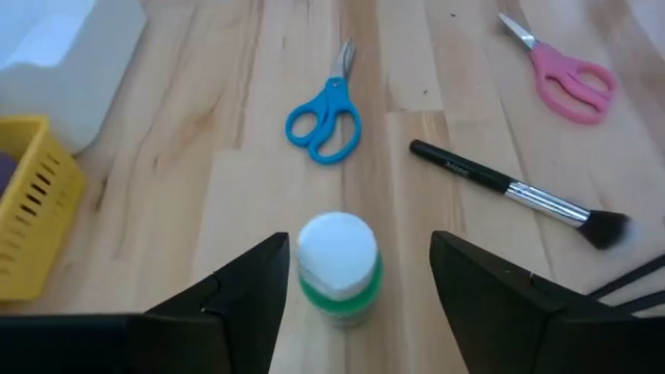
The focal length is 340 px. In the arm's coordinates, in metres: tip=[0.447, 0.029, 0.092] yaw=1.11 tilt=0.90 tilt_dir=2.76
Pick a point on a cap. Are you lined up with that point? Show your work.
Cap: pixel (338, 261)
Where the gripper would land, going straight down: (365, 248)
Gap right in the picture ~ -0.009 m
Gap up in the picture ~ -0.004 m
Picture right, in the arm's axes = (cos(yaw), sin(yaw)) = (cos(1.11), sin(1.11)) = (0.445, 0.896)
Picture up, in the arm's axes = (-sin(yaw), cos(yaw)) = (-0.896, 0.445)
Move = gap right * picture right + gap up * picture up = -0.009 * (0.445, 0.896) + (-0.004) * (-0.896, 0.445) = (0.000, -0.010) m
Goal = tip + move = (0.447, 0.029) + (0.000, -0.010) = (0.447, 0.019) m
Distance to move = sqrt(0.000**2 + (-0.010)**2) = 0.010 m
Lined up (within 0.02 m)? 0.010 < 0.02, so yes
